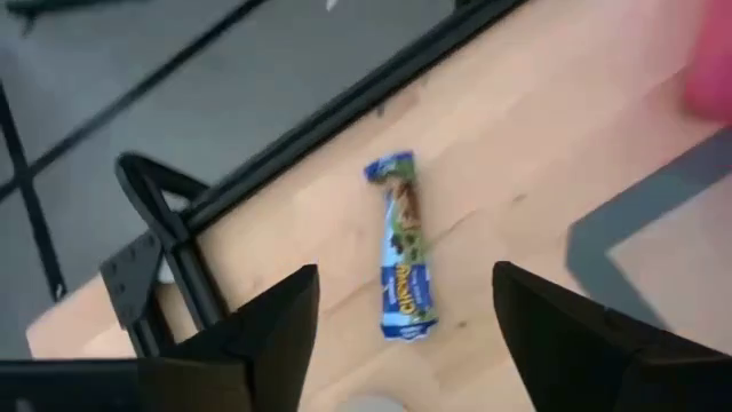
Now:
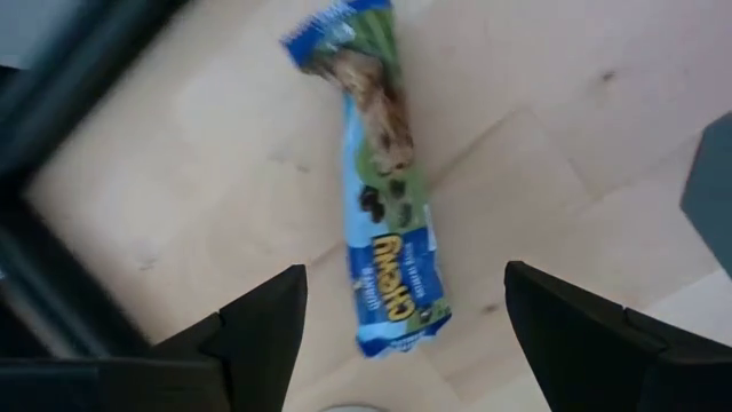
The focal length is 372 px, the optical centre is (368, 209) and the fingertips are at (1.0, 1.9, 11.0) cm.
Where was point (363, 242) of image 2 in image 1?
[390, 263]
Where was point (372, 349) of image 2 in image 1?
[388, 332]
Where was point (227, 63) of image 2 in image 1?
[328, 179]
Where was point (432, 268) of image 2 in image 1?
[427, 291]
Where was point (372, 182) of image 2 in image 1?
[398, 233]
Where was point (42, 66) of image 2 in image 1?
[225, 182]
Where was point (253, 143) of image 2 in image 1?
[334, 219]
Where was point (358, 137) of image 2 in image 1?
[394, 210]
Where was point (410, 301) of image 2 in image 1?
[413, 303]
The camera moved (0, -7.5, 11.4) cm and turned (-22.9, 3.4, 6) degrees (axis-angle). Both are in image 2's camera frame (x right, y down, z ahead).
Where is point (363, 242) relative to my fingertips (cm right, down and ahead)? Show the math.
In image 1: (390, 263)
Lens distortion: small
With the camera's turn undone = (390, 263) rotated by (22.9, -3.4, -6) degrees = (366, 111)
Disparity in y = 111 - 242 = -131 px
Pixels from centre = 111 - 209 = -98 px
Depth = (focal length * move down - pixels from centre * move ahead) / disparity = (372 * (-7.5) - (-98) * 11.4) / (-131) = (-2790 - (-1117.2)) / (-131) = -1672.8 / (-131) = 12.8 cm
Right of the camera = (x - centre x) * depth / focal length = (363 - 368) * 12.8 / 372 = -0.2 cm
Down from the camera = (y - centre y) * depth / focal length = (242 - 209) * 12.8 / 372 = 1.1 cm
From the fingertips = (right, down, depth) - fingertips = (-0.2, 1.1, 12.8) - (1.0, 1.9, 11.0) = (-1.2, -0.8, 1.8) cm
Between the fingers? no
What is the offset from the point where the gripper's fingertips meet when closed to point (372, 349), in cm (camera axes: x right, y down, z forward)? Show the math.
In image 1: (388, 332)
Lens distortion: small
With the camera's turn undone = (388, 332) rotated by (22.9, -3.4, -6) degrees = (370, 178)
Disparity in y = 178 - 349 = -171 px
Pixels from centre = 178 - 209 = -31 px
Depth = (focal length * move down - pixels from centre * move ahead) / disparity = (372 * (-7.5) - (-31) * 11.4) / (-171) = (-2790 - (-353.4)) / (-171) = -2436.6 / (-171) = 14.2 cm
Right of the camera = (x - centre x) * depth / focal length = (372 - 368) * 14.2 / 372 = 0.2 cm
Down from the camera = (y - centre y) * depth / focal length = (349 - 209) * 14.2 / 372 = 5.3 cm
From the fingertips = (right, down, depth) - fingertips = (0.2, 5.3, 14.2) - (1.0, 1.9, 11.0) = (-0.8, 3.4, 3.2) cm
Between the fingers? no
